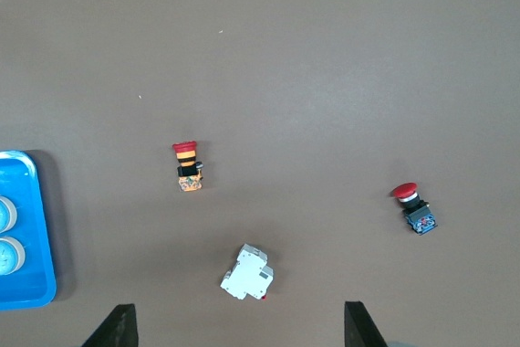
Trimming the image upward from its lower edge, which of the white breaker or the black-bodied red button at (413, 207) is the first to be trimmed off? The white breaker
Would moving the black-bodied red button at (413, 207) a bit to the right, as the camera sees it, bring it sideways closer to the white breaker? No
Is the list [the white breaker, the black-bodied red button at (413, 207)] already sorted by image x from smallest to largest, with x growing rightward? Yes
